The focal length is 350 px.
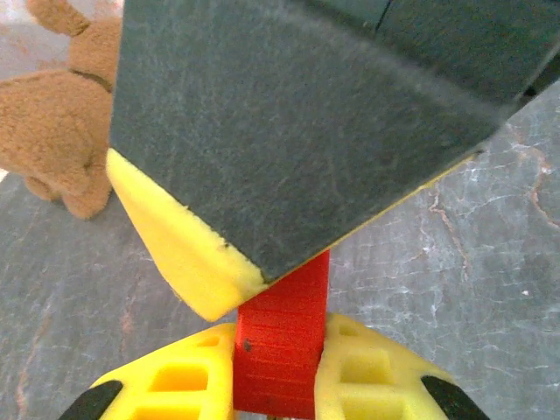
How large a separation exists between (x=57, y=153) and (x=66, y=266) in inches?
4.82

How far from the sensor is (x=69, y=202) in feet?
1.199

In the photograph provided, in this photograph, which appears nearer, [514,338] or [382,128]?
[382,128]

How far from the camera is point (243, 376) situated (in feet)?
0.244

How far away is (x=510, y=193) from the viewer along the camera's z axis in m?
0.251

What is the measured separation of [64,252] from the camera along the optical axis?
375mm

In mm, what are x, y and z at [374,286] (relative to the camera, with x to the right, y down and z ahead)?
(72, 55, 250)

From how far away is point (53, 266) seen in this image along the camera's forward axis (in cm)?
37.0

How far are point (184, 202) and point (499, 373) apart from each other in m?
0.232

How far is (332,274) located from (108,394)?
0.721 ft

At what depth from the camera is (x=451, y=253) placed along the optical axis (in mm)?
244

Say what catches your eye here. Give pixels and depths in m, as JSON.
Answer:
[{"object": "red padlock", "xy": [282, 337], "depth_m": 0.075}]

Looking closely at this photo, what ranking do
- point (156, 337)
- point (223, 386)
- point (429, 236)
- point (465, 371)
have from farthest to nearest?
point (156, 337) > point (429, 236) > point (465, 371) > point (223, 386)

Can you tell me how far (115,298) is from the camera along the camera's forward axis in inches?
12.63

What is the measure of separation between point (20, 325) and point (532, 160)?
484 mm

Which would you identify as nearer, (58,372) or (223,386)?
(223,386)

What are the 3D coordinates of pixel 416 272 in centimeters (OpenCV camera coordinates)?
(10.1, 4.4, 24.6)

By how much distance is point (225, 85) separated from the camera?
4.6cm
